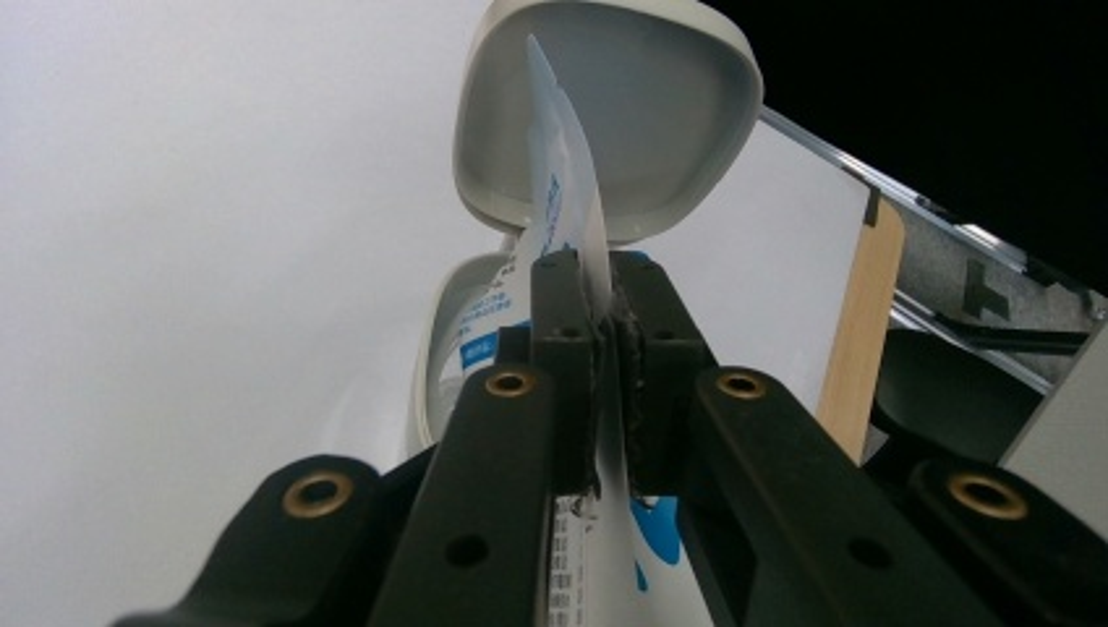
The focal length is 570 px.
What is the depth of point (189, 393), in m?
0.227
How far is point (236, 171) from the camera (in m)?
0.280
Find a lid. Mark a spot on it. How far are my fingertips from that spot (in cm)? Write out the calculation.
Where the fingertips would meet: at (604, 324), depth ≈ 11.2 cm
Lid: at (651, 58), depth ≈ 13.5 cm
Ahead = object depth − fingertip depth = 13.5 − 11.2 = 2.3 cm
Right of the fingertips ≈ 1.3 cm
Down from the fingertips ≈ -6.3 cm
Total distance = √(ahead² + right² + down²) = √(2.3² + 1.3² + (-6.3)²) = 6.8 cm
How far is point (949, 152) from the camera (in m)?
1.213
